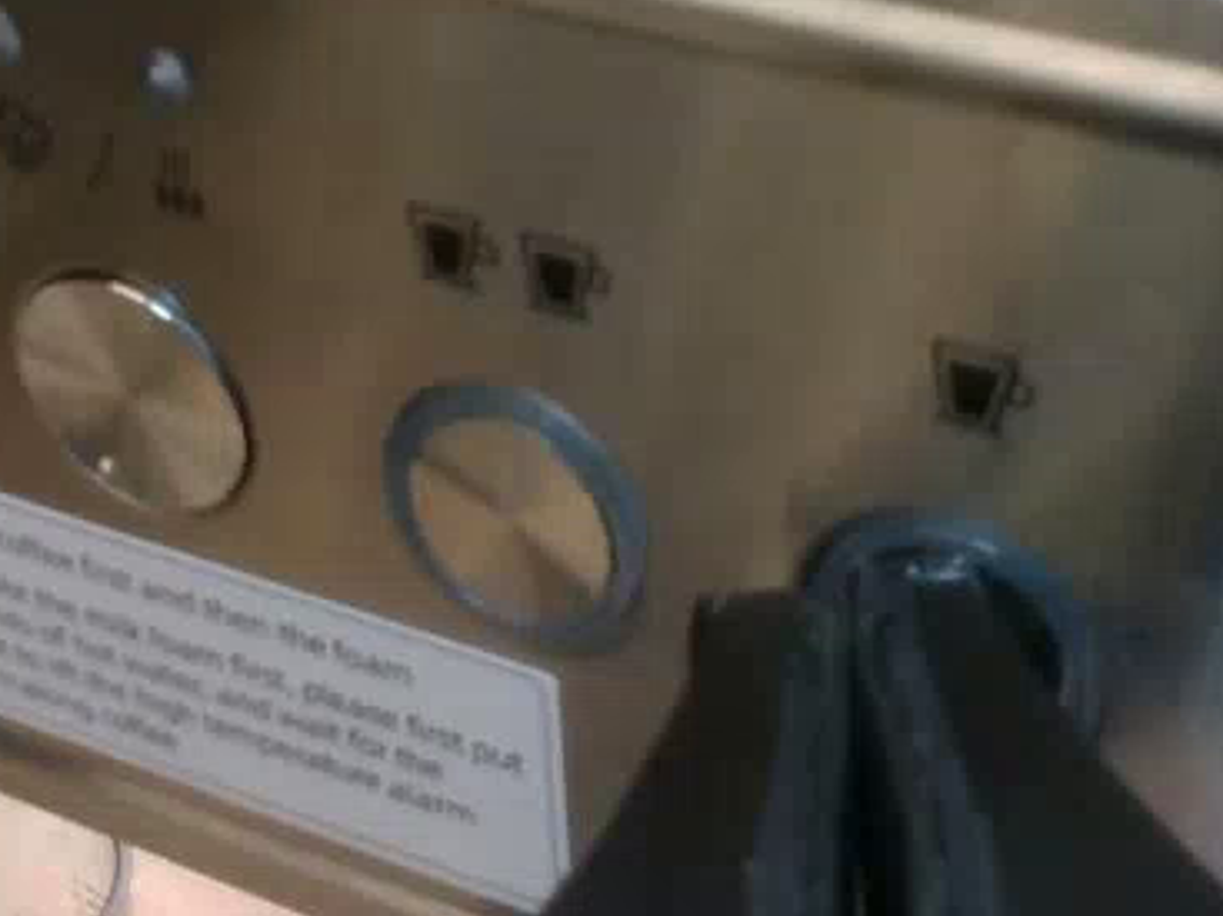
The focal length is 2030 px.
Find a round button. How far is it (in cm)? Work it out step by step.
Pixel: (128, 384)
Opposite edges: (49, 284), (219, 502)
Span in the image = sqrt((219 - 49)^2 + (502 - 284)^2) = 276 px
True span: about 1.9 cm
Distance from the camera = focal length * true span / span in the image = 2030 * 1.9 / 276 = 14.0 cm
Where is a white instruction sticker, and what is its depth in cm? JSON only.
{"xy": [358, 727], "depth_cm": 15.0}
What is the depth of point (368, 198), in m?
0.128
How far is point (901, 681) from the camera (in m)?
0.103
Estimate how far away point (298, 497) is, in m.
0.142
